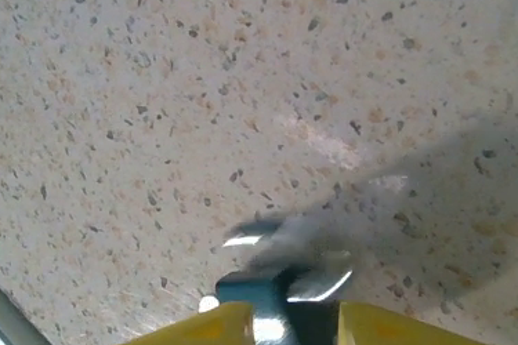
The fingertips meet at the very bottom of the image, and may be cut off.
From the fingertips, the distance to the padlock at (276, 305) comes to 1.9 centimetres.
